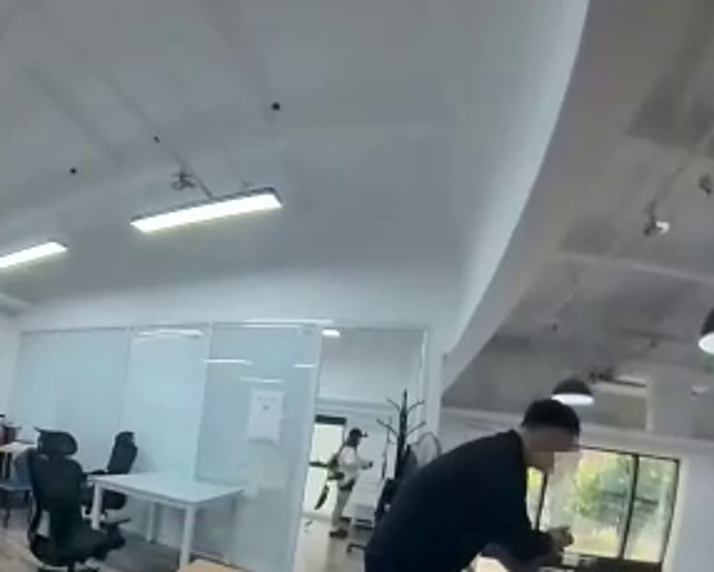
Give the depth of the surface at [295, 83] relative to the camera. Reply in plain English. The depth is 9.2 ft.
What's the z-distance of the surface at [435, 213] from the camera? Reply in plain English. Roughly 12.7 ft from the viewpoint.
How far from the camera would you say the surface at [53, 81] is? Reply in plain English. Depth: 7.6 ft.
The surface at [53, 81] and the surface at [320, 263]: distance? Reply in plain English. Looks like 9.0 ft.
If I'm looking through this camera, how far away is the surface at [185, 256]? Reply in plain English. Roughly 12.9 ft.
How far does the surface at [445, 350] lie from the point of view of this shot? Reply in plain English. Looks like 11.0 ft.
From this vantage point, how far off is the surface at [320, 263]? Reply in plain English. Its depth is about 12.3 ft.
